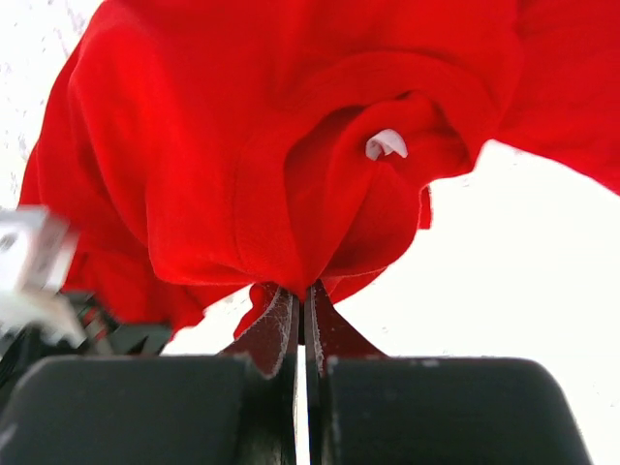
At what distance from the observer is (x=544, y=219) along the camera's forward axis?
0.25 m

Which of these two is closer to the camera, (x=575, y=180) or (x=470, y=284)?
(x=575, y=180)

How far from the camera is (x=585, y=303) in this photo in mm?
262

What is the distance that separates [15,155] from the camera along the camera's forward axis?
0.32 metres

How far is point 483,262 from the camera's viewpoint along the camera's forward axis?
268 mm

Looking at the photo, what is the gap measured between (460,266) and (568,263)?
70 mm

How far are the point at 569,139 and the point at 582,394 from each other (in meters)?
0.19

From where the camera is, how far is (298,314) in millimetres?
109

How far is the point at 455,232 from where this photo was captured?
0.871 ft

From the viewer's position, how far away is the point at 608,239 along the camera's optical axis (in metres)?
0.25

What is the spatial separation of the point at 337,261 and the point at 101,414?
0.13m

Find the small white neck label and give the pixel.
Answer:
(386, 143)

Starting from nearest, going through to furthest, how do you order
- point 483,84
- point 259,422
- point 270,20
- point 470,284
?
point 259,422
point 270,20
point 483,84
point 470,284

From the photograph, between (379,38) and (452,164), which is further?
(452,164)

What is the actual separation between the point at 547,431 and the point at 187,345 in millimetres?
355

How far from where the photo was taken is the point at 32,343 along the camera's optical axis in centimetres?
20.5

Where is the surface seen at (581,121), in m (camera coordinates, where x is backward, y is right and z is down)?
(-0.222, 0.162, -0.066)

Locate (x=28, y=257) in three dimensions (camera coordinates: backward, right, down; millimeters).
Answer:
(-184, -137, 12)
